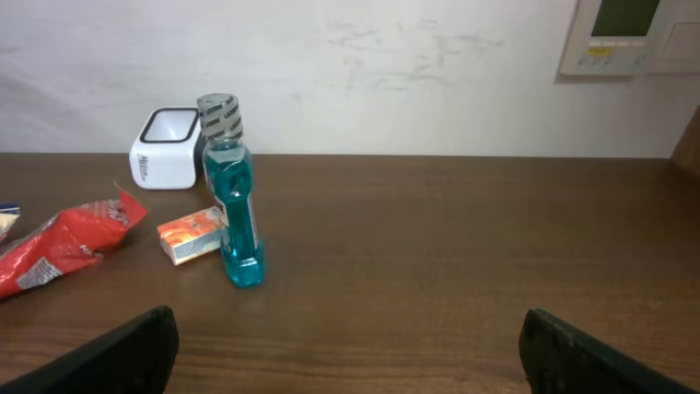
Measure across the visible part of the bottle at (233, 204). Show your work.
Physical size: about 17.8 cm
Endpoints: (218, 93), (245, 287)
Size in pixels = sqrt((245 - 218)^2 + (287 - 93)^2) = 196 px
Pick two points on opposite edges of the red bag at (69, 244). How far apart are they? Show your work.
Physical size: about 5.8 cm
Endpoints: (57, 215), (79, 269)
Size in pixels = sqrt((79 - 57)^2 + (269 - 215)^2) = 58 px
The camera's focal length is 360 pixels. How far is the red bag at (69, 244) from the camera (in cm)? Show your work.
Distance = focal length * physical size / size in pixels = 360 * 5.8 / 58 = 36.0 cm
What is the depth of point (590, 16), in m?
0.499
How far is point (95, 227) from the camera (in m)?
0.357
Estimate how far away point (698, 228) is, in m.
0.435
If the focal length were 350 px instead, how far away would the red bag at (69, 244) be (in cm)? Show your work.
Distance = focal length * physical size / size in pixels = 350 * 5.8 / 58 = 35.0 cm
